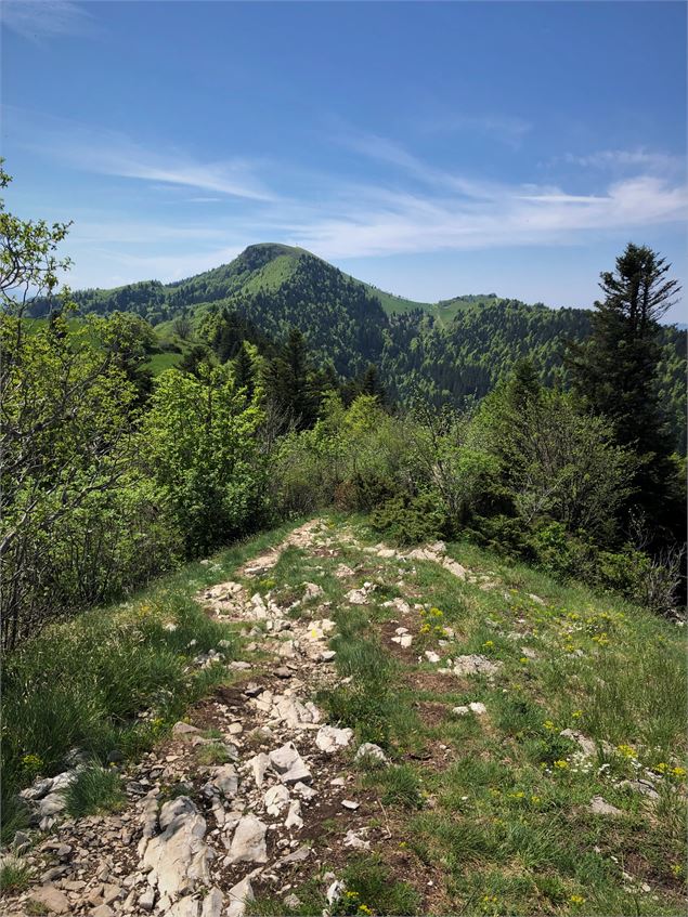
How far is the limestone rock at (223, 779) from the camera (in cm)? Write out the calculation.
Endpoints: (227, 764), (227, 798)
True span ~ 36.0 cm
Span in the image = 798 - 764 = 34 px
Focal length ~ 470 px
Depth = focal length * true span / span in the image = 470 * 36.0 / 34 = 497.6 cm
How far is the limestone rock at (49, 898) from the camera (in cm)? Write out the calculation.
Endpoints: (35, 889), (69, 912)
True span ~ 31.1 cm
Span in the image = sqrt((69 - 35)**2 + (912 - 889)**2) = 41 px
Depth = focal length * true span / span in the image = 470 * 31.1 / 41 = 356.5 cm
